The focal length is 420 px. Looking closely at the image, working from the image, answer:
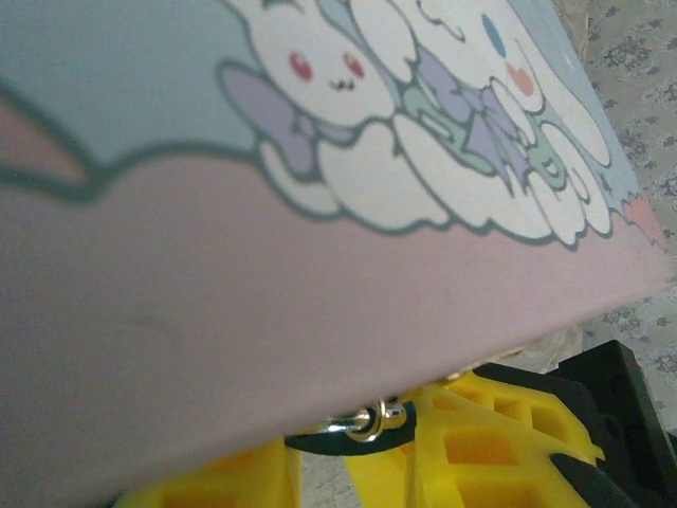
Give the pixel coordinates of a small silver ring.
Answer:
(366,421)

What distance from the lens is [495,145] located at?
0.07m

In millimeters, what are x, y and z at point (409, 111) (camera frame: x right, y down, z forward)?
(11, -21, 60)

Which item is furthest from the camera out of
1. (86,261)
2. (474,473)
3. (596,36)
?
(596,36)

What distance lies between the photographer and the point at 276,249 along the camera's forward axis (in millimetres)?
44

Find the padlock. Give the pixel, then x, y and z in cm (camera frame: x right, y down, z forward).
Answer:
(315, 440), at (-0.4, 3.2, 7.1)

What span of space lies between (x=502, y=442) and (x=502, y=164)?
48 millimetres

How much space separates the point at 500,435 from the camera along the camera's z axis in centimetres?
6.8

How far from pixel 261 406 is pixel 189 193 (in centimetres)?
2.2

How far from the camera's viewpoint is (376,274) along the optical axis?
52 mm

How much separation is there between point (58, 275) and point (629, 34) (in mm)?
662

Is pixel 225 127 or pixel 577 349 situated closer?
pixel 225 127

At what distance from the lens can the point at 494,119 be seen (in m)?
0.08

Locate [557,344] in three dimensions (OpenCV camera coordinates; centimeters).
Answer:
(25.7, 10.5, 47.7)

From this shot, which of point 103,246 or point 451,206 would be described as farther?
point 451,206

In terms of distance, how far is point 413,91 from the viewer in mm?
62

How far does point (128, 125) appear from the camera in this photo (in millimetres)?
37

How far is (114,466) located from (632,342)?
645 mm

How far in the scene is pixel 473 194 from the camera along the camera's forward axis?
0.220 feet
